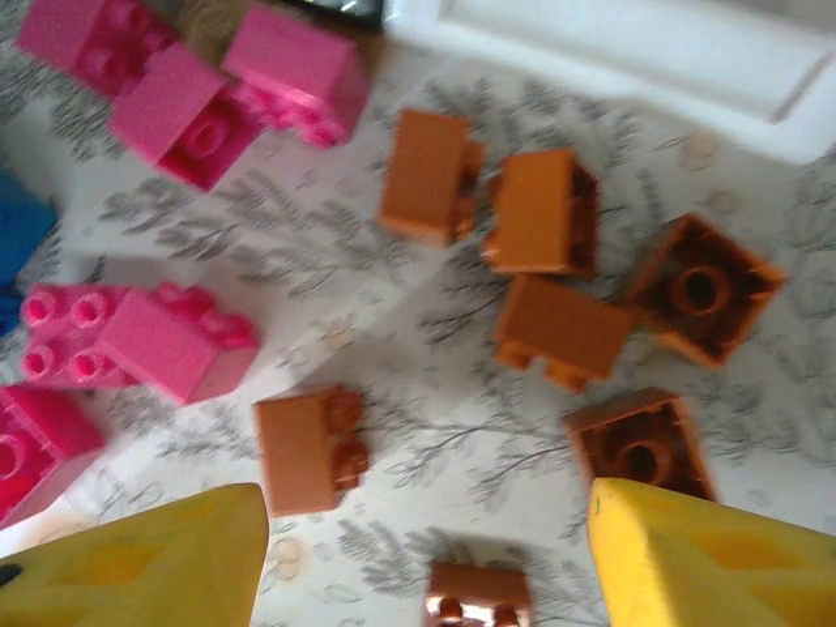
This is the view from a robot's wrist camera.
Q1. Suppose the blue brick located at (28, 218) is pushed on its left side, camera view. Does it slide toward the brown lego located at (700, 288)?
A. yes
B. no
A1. A

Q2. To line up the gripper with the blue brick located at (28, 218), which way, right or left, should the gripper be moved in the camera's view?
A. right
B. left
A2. B

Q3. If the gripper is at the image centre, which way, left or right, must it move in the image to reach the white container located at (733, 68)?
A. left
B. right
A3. B

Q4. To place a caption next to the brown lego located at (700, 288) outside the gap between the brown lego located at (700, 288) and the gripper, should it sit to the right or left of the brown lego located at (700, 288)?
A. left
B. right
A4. B

